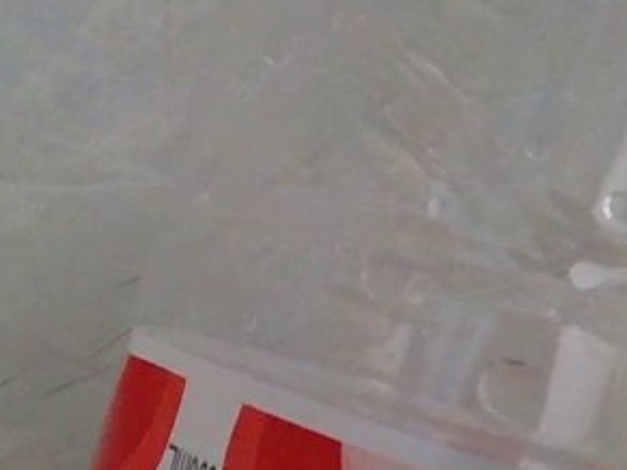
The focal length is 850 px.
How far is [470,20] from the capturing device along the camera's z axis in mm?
133

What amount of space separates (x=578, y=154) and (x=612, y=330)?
0.03 m

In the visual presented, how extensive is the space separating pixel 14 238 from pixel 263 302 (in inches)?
1.41

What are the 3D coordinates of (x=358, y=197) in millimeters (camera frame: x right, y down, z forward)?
(7, -5, 128)

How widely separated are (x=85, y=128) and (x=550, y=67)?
0.07 metres

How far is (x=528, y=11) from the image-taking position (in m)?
0.14

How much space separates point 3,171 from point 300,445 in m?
0.07

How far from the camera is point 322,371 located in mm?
125

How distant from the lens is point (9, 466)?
115mm

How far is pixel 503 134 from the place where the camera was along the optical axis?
13.4 centimetres

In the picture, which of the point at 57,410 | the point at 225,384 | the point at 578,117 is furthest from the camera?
the point at 578,117

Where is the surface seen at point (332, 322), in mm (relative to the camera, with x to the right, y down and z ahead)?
(3, 13, 126)

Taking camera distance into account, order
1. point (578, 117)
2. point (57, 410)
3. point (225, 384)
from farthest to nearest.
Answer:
1. point (578, 117)
2. point (57, 410)
3. point (225, 384)

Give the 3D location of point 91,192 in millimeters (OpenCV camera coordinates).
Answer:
(-31, -6, 120)

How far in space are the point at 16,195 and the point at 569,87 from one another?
0.280 ft

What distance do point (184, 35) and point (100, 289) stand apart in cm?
3.8

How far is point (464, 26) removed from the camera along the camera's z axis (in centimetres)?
13.3

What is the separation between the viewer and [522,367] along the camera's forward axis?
133 mm

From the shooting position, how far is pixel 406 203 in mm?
130

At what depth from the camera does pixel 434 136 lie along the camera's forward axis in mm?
131

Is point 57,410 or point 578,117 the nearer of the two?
point 57,410

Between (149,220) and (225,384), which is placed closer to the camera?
(225,384)

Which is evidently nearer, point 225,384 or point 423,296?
point 225,384
